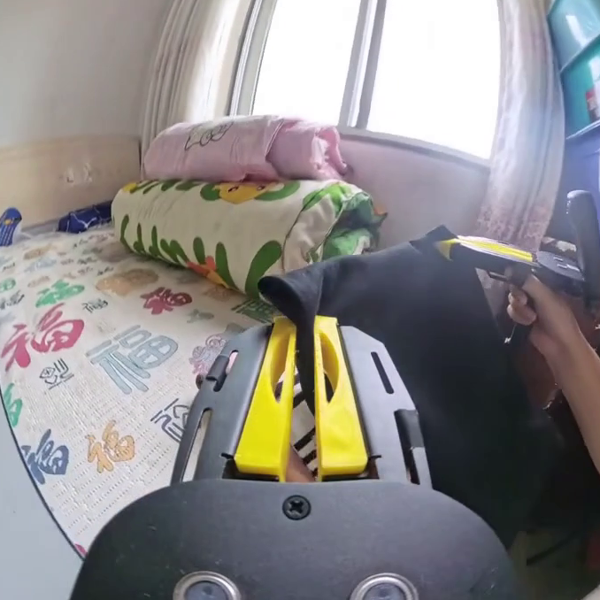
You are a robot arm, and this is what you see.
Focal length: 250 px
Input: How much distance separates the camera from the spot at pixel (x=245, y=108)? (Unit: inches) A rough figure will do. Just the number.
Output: 69
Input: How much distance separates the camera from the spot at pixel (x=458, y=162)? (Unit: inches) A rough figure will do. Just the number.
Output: 39
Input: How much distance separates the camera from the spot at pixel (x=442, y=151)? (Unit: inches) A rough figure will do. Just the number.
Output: 40
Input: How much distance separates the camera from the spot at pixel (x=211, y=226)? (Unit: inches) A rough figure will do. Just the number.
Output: 31
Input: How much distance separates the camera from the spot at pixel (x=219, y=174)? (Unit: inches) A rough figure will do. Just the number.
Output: 36
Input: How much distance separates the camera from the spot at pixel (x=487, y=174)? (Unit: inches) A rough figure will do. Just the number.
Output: 37
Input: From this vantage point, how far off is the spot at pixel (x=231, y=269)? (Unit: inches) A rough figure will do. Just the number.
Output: 31
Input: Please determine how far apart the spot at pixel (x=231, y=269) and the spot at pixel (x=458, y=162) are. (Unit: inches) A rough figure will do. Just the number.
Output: 48
